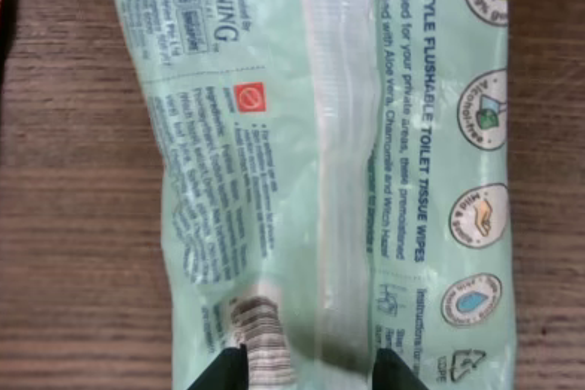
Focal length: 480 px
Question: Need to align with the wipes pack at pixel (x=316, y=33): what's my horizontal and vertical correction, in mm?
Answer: Right by 1 millimeter, up by 61 millimeters.

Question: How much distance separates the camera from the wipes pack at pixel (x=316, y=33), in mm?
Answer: 91 millimeters.

